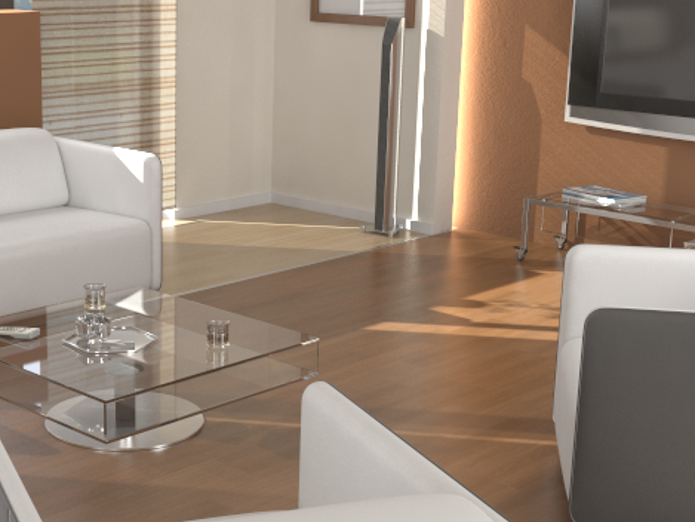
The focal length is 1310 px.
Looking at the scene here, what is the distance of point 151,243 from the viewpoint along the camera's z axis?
5635 millimetres

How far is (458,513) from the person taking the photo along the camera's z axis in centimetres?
204

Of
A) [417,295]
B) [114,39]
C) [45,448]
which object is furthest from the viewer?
[114,39]

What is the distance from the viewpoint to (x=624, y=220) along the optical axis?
6833mm

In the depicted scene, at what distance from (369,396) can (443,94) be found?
9.45 feet

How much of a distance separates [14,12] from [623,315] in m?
3.90

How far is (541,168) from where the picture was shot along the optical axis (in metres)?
7.10

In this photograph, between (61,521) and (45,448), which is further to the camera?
(45,448)

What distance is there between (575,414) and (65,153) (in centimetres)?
314

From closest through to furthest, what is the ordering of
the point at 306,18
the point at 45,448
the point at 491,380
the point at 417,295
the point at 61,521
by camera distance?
the point at 61,521 < the point at 45,448 < the point at 491,380 < the point at 417,295 < the point at 306,18

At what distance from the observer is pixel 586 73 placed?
6.73 metres

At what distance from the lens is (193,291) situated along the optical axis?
19.5 ft

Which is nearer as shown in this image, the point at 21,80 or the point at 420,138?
the point at 21,80

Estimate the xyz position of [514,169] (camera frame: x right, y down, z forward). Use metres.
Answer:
(0.89, -0.49, 7.21)

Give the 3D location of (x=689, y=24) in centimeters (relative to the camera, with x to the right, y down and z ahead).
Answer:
(159, -111, 635)

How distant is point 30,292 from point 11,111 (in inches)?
60.3

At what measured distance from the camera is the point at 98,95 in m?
6.86

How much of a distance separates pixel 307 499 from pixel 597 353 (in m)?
1.03

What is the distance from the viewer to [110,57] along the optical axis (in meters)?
6.88

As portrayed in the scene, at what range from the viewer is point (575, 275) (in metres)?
4.12

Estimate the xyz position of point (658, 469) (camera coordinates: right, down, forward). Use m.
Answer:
(0.80, 0.54, 3.50)

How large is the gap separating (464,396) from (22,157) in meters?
2.33

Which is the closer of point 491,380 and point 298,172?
point 491,380
